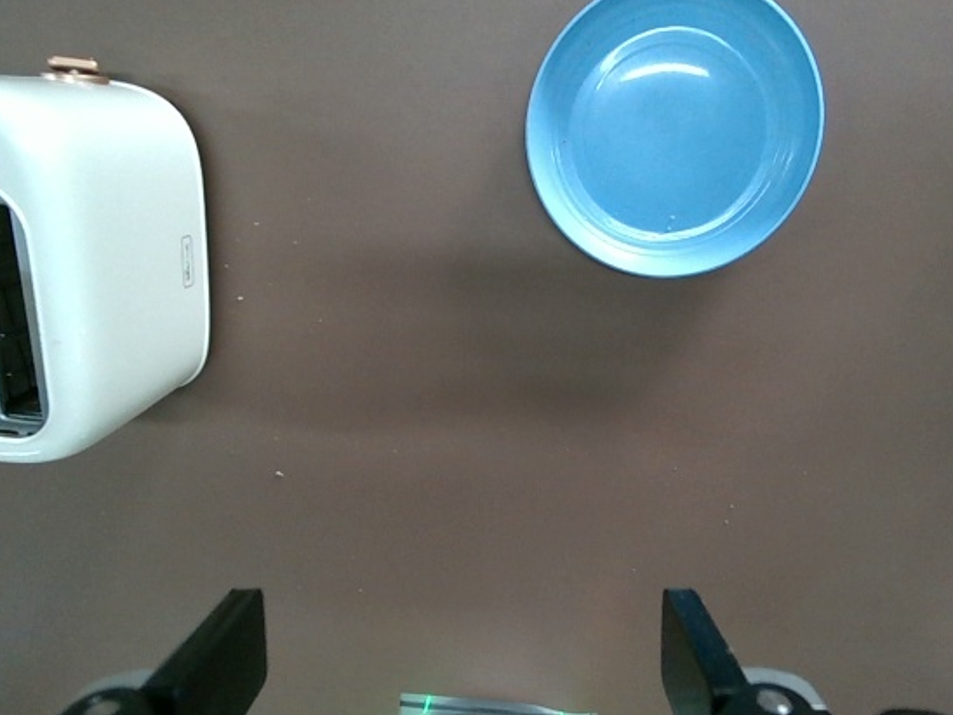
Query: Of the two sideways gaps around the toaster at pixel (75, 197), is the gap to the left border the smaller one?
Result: yes
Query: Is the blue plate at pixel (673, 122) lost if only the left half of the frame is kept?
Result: yes
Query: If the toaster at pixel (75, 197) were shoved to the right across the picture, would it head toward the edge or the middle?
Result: the middle
